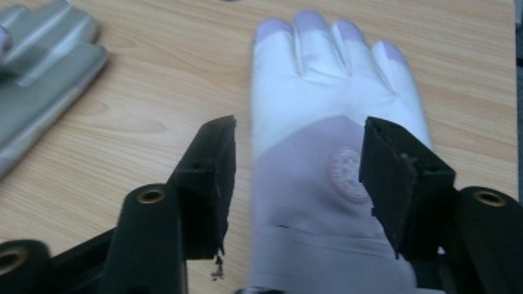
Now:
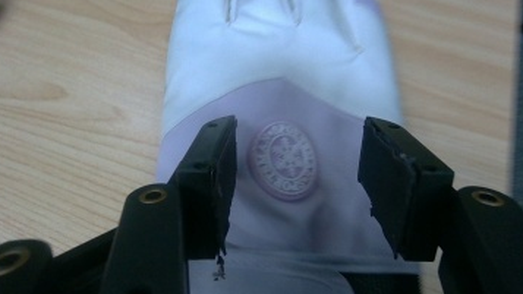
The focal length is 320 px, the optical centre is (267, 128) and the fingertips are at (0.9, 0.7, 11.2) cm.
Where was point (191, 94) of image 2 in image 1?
[276, 129]
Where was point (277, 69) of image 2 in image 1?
[339, 110]
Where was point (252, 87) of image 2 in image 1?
[323, 123]
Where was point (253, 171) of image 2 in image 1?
[331, 181]
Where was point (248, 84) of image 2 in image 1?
[320, 121]
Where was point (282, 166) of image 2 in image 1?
[350, 177]
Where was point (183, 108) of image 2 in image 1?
[268, 138]
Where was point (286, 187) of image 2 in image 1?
[354, 193]
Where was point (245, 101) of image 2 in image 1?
[318, 133]
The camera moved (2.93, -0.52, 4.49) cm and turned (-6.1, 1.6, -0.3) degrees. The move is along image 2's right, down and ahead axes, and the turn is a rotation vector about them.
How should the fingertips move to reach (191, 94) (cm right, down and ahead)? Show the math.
Same point in image 1: (276, 129)
Lens distortion: small
Corrected for the turn = (276, 129) rotated by (6.1, -1.6, 0.3) degrees = (267, 95)
Parallax in x = 267 - 191 = 76 px
Pixels from centre = 267 - 267 = 0 px
Depth = (focal length · move right - pixels from centre · move ahead) / parallax = (320 · 2.93 - 0 · 4.49) / 76 = (937.6 - 0) / 76 = 937.6 / 76 = 12.3 cm
Right of the camera = (x - centre x) · depth / focal length = (191 - 267) · 12.3 / 320 = -2.9 cm
Down from the camera = (y - centre y) · depth / focal length = (94 - 128) · 12.3 / 320 = -1.3 cm
From the fingertips = (right, down, depth) - fingertips = (-2.9, -1.3, 12.3) - (0.9, 0.7, 11.2) = (-3.8, -2.0, 1.1) cm
Between the fingers? no
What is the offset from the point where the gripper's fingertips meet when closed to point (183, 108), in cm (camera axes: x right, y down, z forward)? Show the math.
Same point in image 1: (268, 138)
Lens distortion: small
Corrected for the turn = (268, 138) rotated by (6.1, -1.6, 0.3) degrees = (259, 104)
Parallax in x = 259 - 183 = 76 px
Pixels from centre = 259 - 267 = -8 px
Depth = (focal length · move right - pixels from centre · move ahead) / parallax = (320 · 2.93 - (-8) · 4.49) / 76 = (937.6 - (-35.92)) / 76 = 973.52 / 76 = 12.8 cm
Right of the camera = (x - centre x) · depth / focal length = (183 - 267) · 12.8 / 320 = -3.4 cm
Down from the camera = (y - centre y) · depth / focal length = (108 - 128) · 12.8 / 320 = -0.8 cm
From the fingertips = (right, down, depth) - fingertips = (-3.4, -0.8, 12.8) - (0.9, 0.7, 11.2) = (-4.3, -1.5, 1.6) cm
Between the fingers? no
